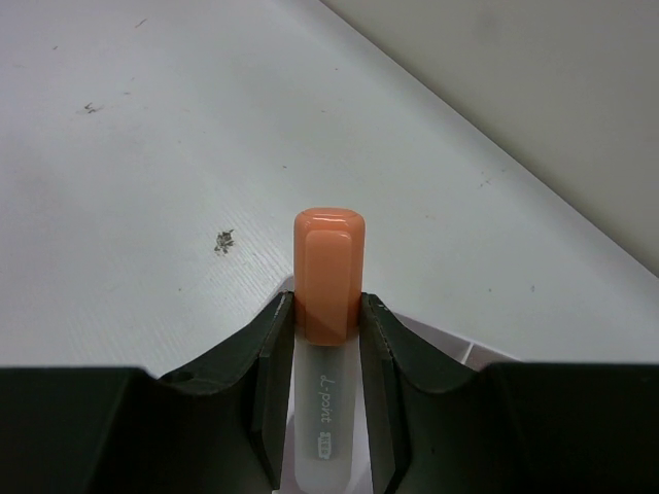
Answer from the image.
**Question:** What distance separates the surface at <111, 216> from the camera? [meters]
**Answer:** 0.324m

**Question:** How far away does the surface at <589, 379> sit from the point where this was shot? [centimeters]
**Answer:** 3.3cm

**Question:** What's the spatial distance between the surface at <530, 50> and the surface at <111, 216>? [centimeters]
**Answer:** 35.5cm

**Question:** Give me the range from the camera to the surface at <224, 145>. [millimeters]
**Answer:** 365mm

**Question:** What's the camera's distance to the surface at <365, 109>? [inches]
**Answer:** 15.6in

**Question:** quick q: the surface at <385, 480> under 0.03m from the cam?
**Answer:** No

